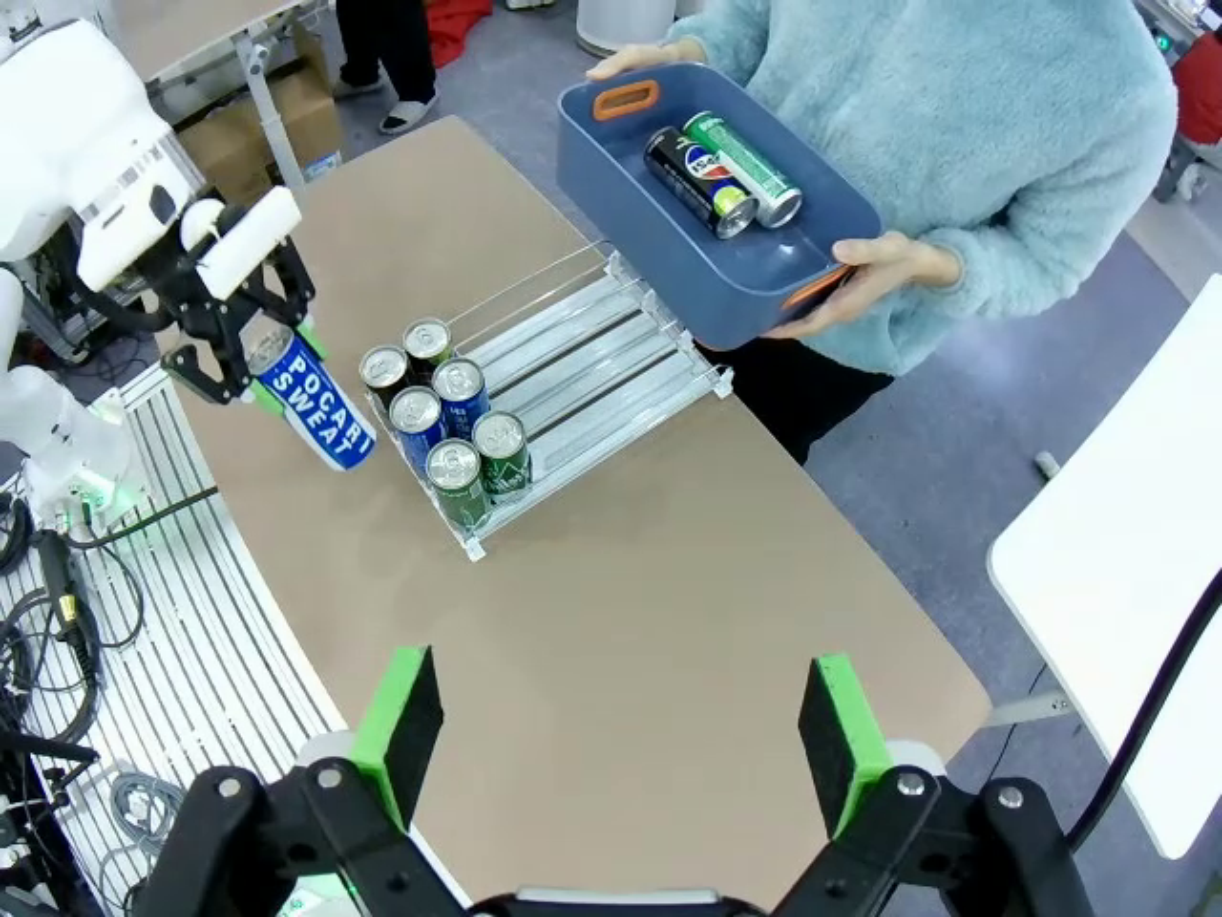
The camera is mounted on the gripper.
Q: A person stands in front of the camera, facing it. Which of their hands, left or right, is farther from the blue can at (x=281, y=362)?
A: left
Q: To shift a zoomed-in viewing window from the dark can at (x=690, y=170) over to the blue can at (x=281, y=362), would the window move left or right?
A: left
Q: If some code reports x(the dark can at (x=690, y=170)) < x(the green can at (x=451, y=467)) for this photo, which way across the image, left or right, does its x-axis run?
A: left
